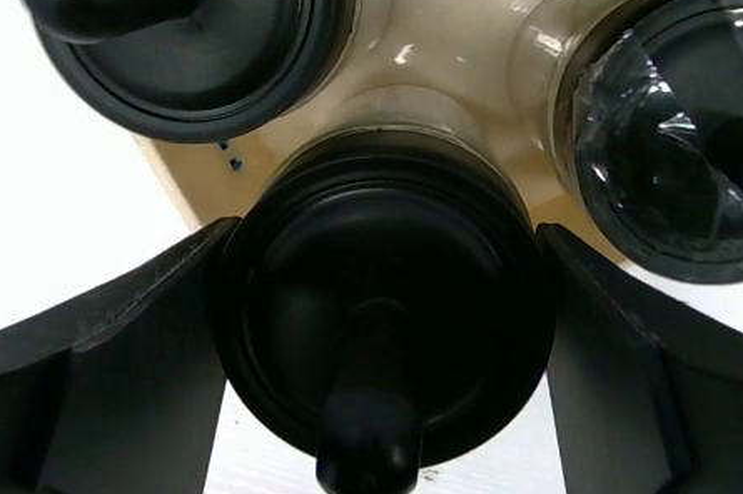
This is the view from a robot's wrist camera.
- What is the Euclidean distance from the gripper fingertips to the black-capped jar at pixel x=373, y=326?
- approx 1.7 in
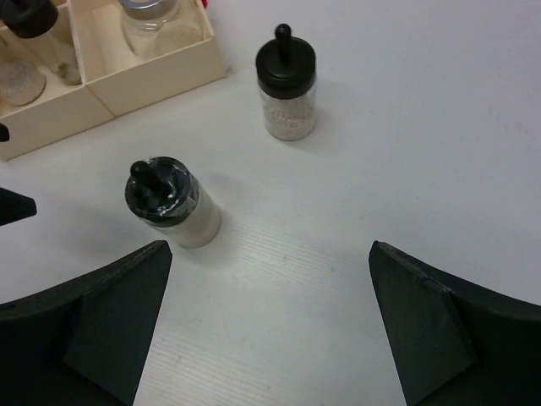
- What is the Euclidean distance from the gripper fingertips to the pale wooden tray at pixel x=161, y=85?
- approx 14.2 in
